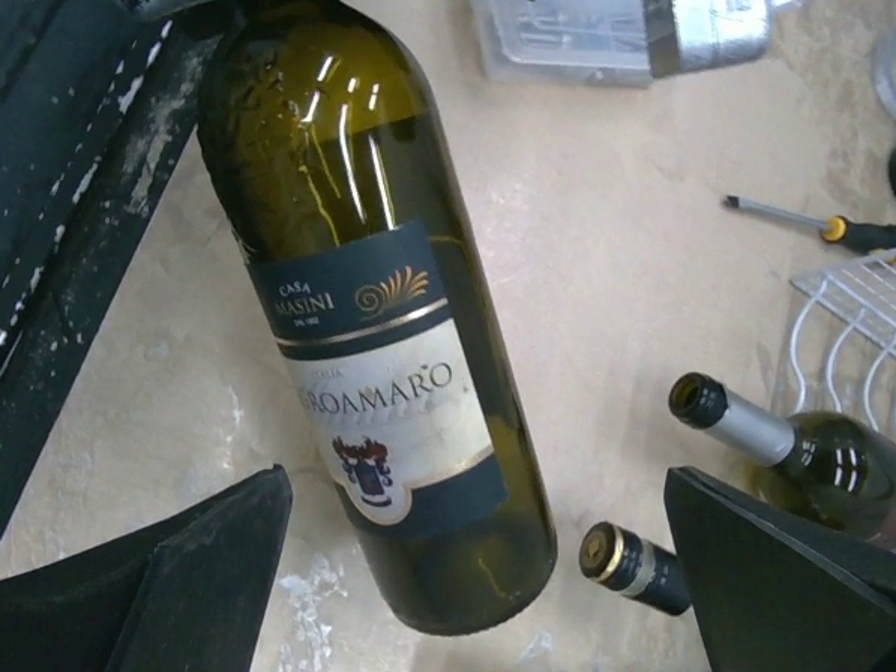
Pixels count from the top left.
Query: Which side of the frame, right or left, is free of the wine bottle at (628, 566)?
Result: left
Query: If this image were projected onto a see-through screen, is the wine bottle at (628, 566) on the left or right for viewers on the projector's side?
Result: right
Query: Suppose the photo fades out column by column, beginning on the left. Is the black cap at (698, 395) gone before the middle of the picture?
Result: no
